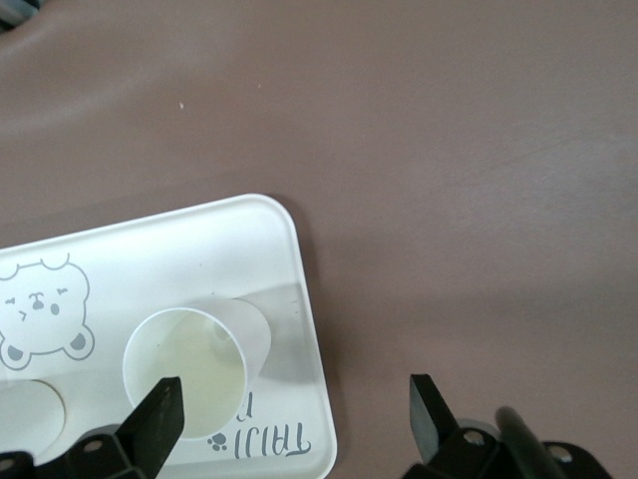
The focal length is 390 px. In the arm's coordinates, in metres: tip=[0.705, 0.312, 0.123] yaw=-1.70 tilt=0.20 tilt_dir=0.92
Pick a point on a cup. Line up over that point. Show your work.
Cup: pixel (209, 343)
Spot straight below the gripper: (335, 318)
Gap right in the image ≈ -0.100 m
Gap up in the image ≈ -0.022 m
Image right, in the arm's axes = (cos(yaw), sin(yaw)) = (cos(-1.70), sin(-1.70)) = (-0.129, -0.992)
Image up, in the arm's axes = (-sin(yaw), cos(yaw)) = (0.992, -0.129)
Move = gap right · image right + gap up · image up = -0.100 · (-0.129, -0.992) + (-0.022) · (0.992, -0.129) = (-0.009, 0.102) m
Goal = tip + move = (0.705, 0.312) + (-0.009, 0.102) = (0.696, 0.414) m
Length of the move = √((-0.009)² + 0.102²) = 0.102 m
Lined up to begin with (within 0.02 m)? 0.102 ≥ 0.02, so no
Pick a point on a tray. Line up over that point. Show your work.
Tray: pixel (94, 283)
Spot straight below the gripper: (335, 318)
Gap right in the image ≈ -0.202 m
Gap up in the image ≈ 0.025 m
Image right, in the arm's axes = (cos(yaw), sin(yaw)) = (cos(-1.70), sin(-1.70)) = (-0.129, -0.992)
Image up, in the arm's axes = (-sin(yaw), cos(yaw)) = (0.992, -0.129)
Move = gap right · image right + gap up · image up = -0.202 · (-0.129, -0.992) + 0.025 · (0.992, -0.129) = (0.051, 0.197) m
Goal = tip + move = (0.705, 0.312) + (0.051, 0.197) = (0.756, 0.509) m
Length of the move = √(0.051² + 0.197²) = 0.203 m
Lined up to begin with (within 0.02 m)? 0.203 ≥ 0.02, so no
